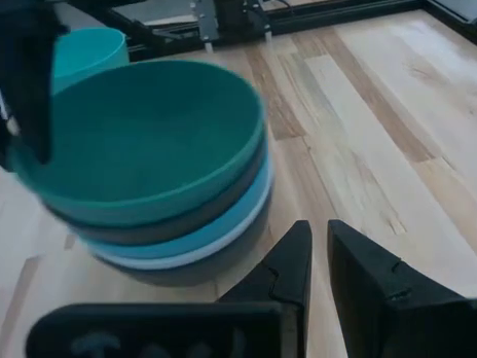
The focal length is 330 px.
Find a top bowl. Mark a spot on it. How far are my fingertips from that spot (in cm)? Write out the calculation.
Where the fingertips would meet: pixel (318, 230), depth ≈ 10.9 cm
Top bowl: pixel (157, 122), depth ≈ 26.3 cm
Forward = object depth − fingertip depth = 26.3 − 10.9 = 15.4 cm
Right of the fingertips ≈ -11.2 cm
Down from the fingertips ≈ -5.9 cm
Straight-line distance = √(forward² + right² + down²) = √(15.4² + (-11.2)² + (-5.9)²) = 19.9 cm
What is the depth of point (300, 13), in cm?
63.7
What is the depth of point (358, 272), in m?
0.08
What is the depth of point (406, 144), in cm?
38.2
